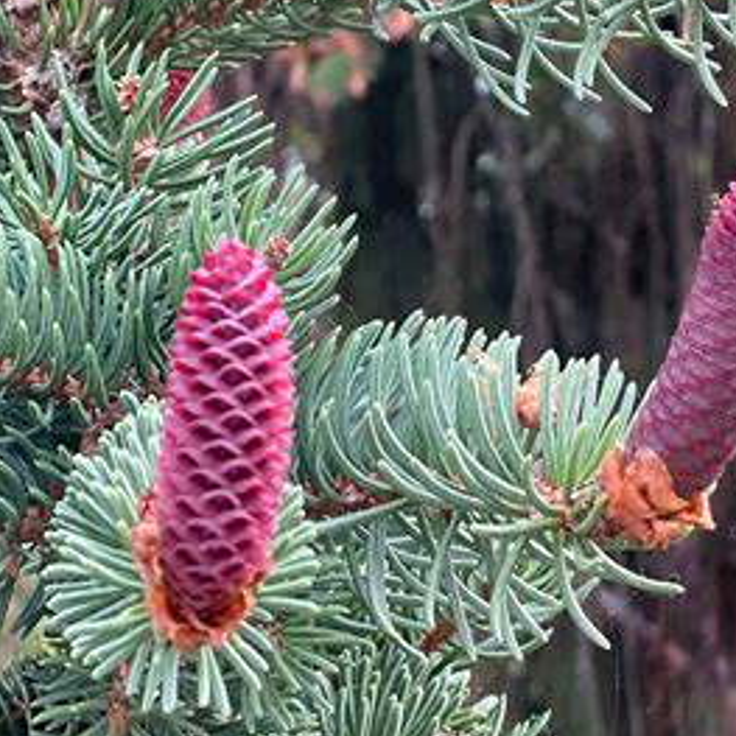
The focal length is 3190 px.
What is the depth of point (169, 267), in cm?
45.5
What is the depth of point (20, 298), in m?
0.448
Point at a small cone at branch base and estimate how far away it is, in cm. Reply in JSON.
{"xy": [219, 449], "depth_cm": 37.7}
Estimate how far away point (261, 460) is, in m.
0.377
